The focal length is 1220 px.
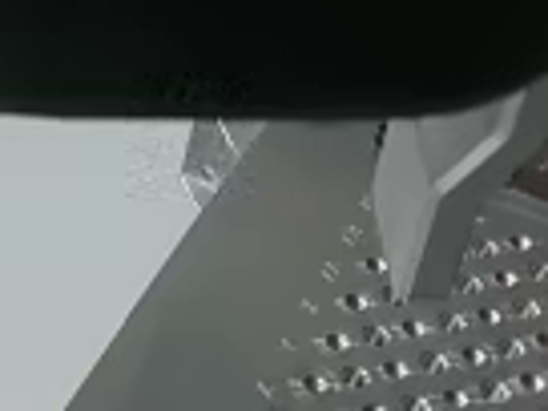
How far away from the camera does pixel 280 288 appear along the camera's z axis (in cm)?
41.5

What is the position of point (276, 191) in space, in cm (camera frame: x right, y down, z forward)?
(0.1, -0.5, 44.7)

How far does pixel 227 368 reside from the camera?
386mm

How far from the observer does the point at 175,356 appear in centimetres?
38.5

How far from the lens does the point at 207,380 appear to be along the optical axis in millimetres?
381

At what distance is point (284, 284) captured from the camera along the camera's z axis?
417 millimetres

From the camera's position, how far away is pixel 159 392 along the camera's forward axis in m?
0.374

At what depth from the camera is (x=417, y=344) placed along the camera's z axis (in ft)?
1.347

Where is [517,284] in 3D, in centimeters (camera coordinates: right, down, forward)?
(8.3, 2.7, 44.0)

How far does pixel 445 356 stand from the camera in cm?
41.0

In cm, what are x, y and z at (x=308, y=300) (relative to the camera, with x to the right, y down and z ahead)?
(1.1, 3.2, 41.4)

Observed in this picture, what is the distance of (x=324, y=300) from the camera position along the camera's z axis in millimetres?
415
